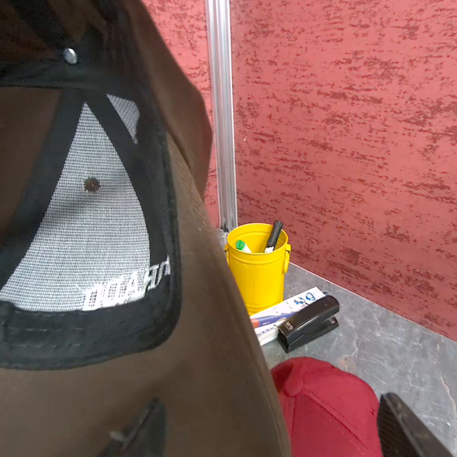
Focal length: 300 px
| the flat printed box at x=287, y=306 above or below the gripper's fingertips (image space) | Above |
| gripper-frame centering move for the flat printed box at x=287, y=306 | Right by 2.6 cm / down by 22.5 cm |
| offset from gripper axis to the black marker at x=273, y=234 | Right by 0.4 cm / down by 12.4 cm |
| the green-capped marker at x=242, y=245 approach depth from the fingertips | 33.8 cm |
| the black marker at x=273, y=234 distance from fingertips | 39.9 cm |
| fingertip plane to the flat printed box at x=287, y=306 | 33.3 cm |
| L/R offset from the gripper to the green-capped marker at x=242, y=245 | Left by 4.4 cm |
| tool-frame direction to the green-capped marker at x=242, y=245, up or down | Down |
